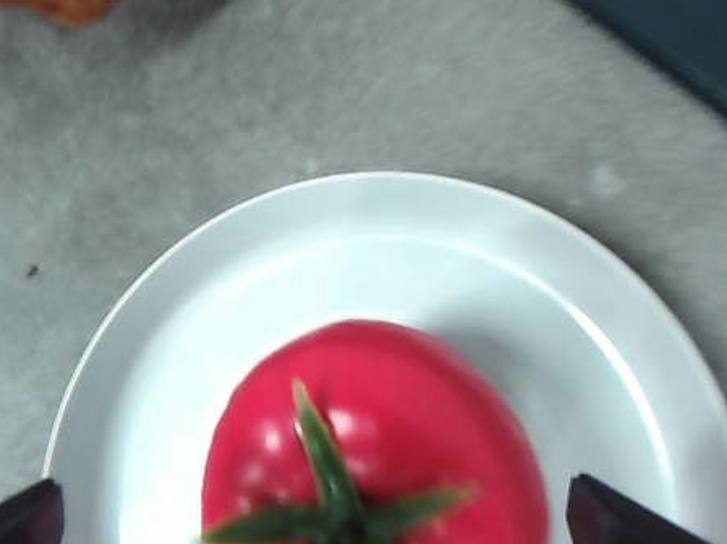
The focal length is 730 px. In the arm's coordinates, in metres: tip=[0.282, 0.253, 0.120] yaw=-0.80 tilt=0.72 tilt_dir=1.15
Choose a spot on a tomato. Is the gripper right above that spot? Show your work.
Tomato: pixel (371, 505)
Where the gripper would land: (348, 505)
Gap right in the picture ≈ 0.003 m
Gap up in the picture ≈ 0.000 m
Picture right, in the arm's axes = (cos(yaw), sin(yaw)) = (cos(-0.80), sin(-0.80)) = (0.697, -0.717)
Picture up, in the arm's axes = (-sin(yaw), cos(yaw)) = (0.717, 0.697)
Move = gap right · picture right + gap up · picture up = 0.003 · (0.697, -0.717) + 0.000 · (0.717, 0.697) = (0.002, -0.002) m
New position = tip + move = (0.282, 0.253) + (0.002, -0.002) = (0.284, 0.251) m
Length of the move = √(0.002² + (-0.002)²) = 0.003 m
Lined up (within 0.02 m)? 0.003 < 0.02, so yes
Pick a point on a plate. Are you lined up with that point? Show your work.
Plate: pixel (319, 246)
Where the gripper would land: (348, 505)
Gap right in the picture ≈ -0.024 m
Gap up in the picture ≈ 0.079 m
Picture right, in the arm's axes = (cos(yaw), sin(yaw)) = (cos(-0.80), sin(-0.80)) = (0.697, -0.717)
Picture up, in the arm's axes = (-sin(yaw), cos(yaw)) = (0.717, 0.697)
Move = gap right · picture right + gap up · picture up = -0.024 · (0.697, -0.717) + 0.079 · (0.717, 0.697) = (0.040, 0.072) m
New position = tip + move = (0.282, 0.253) + (0.040, 0.072) = (0.322, 0.325) m
Length of the move = √(0.040² + 0.072²) = 0.082 m
Lined up (within 0.02 m)? 0.082 ≥ 0.02, so no
